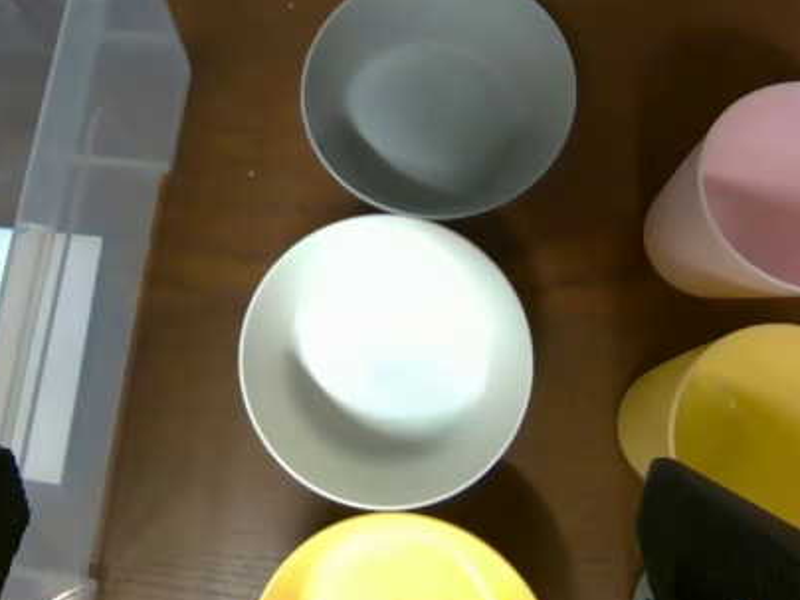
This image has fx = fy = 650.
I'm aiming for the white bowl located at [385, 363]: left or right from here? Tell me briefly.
Right, judging by the image.
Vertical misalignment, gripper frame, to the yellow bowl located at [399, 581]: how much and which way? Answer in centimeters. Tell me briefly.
17.4cm down in the wrist view.
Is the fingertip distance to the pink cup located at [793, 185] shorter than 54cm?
yes
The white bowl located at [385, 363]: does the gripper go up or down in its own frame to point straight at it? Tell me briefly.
The gripper should go down.
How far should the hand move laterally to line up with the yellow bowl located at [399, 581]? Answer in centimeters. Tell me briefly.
Looks like 3.4cm right.
